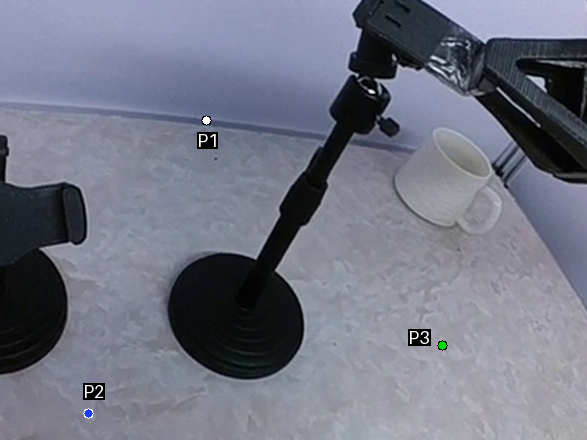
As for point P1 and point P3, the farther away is point P1.
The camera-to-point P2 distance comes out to 323 millimetres.
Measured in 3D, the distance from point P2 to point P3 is 337 millimetres.
